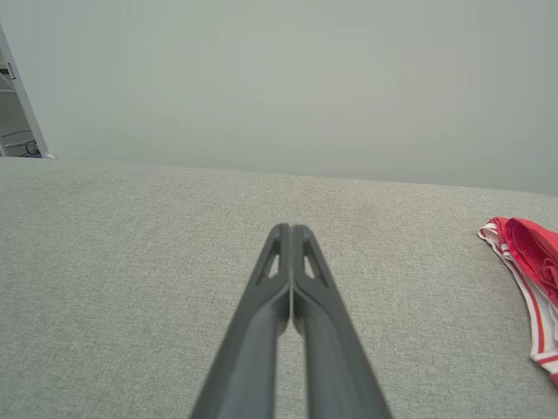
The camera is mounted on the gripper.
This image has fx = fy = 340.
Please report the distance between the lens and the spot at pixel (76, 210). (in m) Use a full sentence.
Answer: From the lens, the spot at pixel (76, 210) is about 0.38 m away.
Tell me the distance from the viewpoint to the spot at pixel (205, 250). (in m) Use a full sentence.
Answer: The spot at pixel (205, 250) lies at roughly 0.32 m from the camera.
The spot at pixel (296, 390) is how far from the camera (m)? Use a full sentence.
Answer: Relative to the camera, the spot at pixel (296, 390) sits at a depth of 0.22 m.
